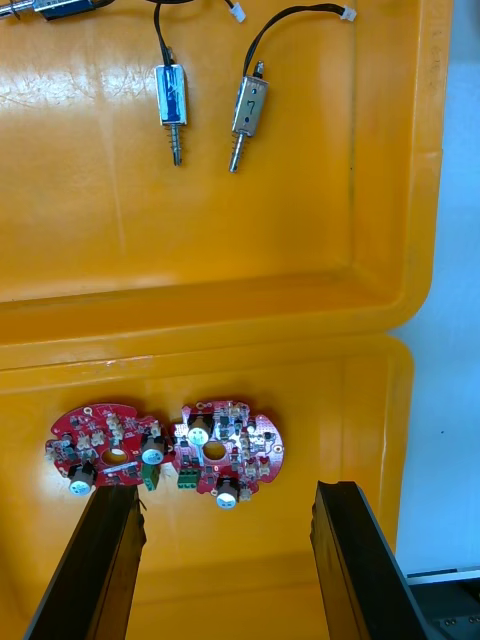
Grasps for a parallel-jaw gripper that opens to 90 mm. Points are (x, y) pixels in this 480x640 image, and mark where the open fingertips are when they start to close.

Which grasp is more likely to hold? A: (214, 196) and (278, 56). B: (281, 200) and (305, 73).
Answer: A

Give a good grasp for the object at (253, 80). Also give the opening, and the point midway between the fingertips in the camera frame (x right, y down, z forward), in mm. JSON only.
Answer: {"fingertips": [[212, 118], [270, 137]], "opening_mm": 37, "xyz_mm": [7, -110, 235]}

